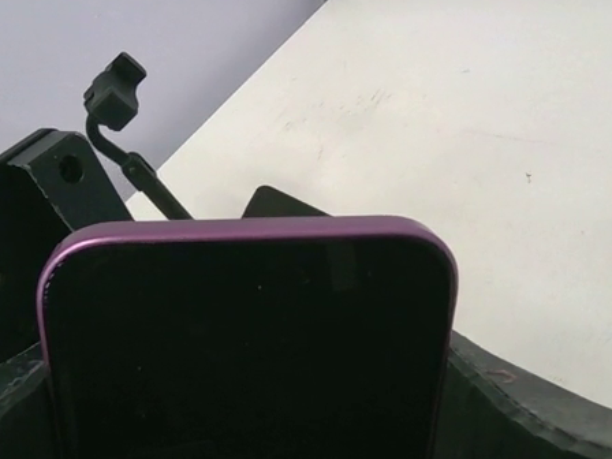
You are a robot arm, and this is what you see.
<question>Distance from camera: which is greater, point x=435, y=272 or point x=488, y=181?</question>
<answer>Point x=488, y=181.</answer>
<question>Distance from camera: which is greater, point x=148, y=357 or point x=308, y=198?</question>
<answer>Point x=308, y=198.</answer>
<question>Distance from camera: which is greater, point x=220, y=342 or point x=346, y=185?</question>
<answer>Point x=346, y=185.</answer>
